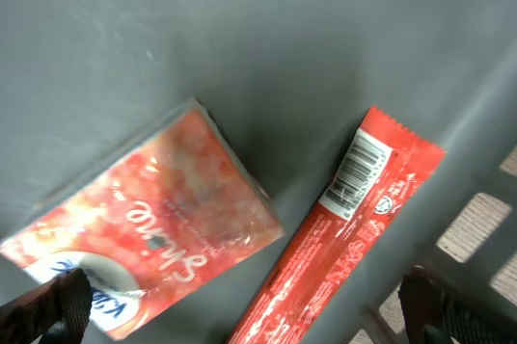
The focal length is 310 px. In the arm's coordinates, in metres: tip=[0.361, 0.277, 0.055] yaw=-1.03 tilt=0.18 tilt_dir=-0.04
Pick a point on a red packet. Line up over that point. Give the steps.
Red packet: pixel (392, 159)
Going straight down, the gripper lands at: (240, 258)
Gap right in the picture: about 0.058 m
Gap up in the picture: about 0.031 m
Picture right, in the arm's axes = (cos(yaw), sin(yaw)) = (cos(-1.03), sin(-1.03)) = (0.515, -0.857)
Picture up, in the arm's axes = (-sin(yaw), cos(yaw)) = (0.857, 0.515)
Move = gap right * picture right + gap up * picture up = 0.058 * (0.515, -0.857) + 0.031 * (0.857, 0.515) = (0.056, -0.034) m
New position = tip + move = (0.361, 0.277) + (0.056, -0.034) = (0.417, 0.243) m
Length of the move = sqrt(0.056^2 + (-0.034)^2) = 0.066 m
Lined up before the move (within 0.02 m)? 0.066 >= 0.02, so no
